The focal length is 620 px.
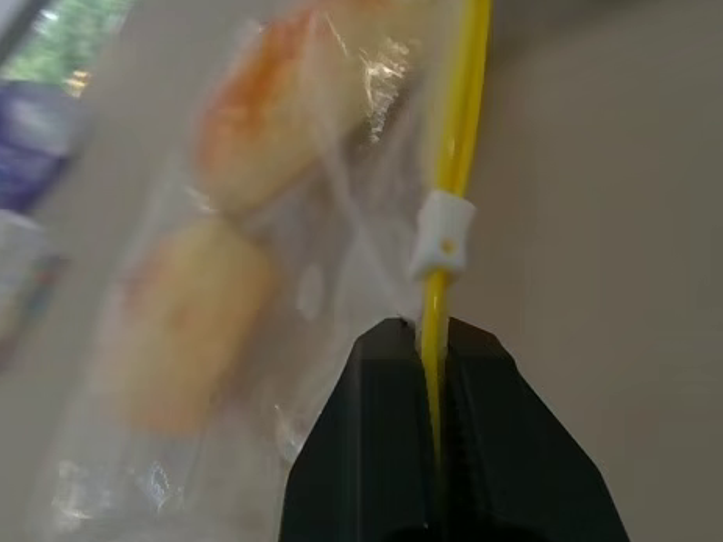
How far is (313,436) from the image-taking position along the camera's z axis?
71 millimetres

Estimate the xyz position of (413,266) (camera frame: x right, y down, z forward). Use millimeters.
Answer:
(7, -1, 89)

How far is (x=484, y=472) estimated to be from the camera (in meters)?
0.062

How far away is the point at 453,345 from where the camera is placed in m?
0.080

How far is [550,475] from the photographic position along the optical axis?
0.063 meters

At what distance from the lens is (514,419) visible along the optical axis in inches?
2.67

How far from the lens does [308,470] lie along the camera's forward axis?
0.065 metres

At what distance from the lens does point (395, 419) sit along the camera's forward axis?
0.068 meters

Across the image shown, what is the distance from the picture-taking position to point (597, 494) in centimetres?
6.2

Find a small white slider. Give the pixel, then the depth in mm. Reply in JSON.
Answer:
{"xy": [442, 236], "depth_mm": 87}
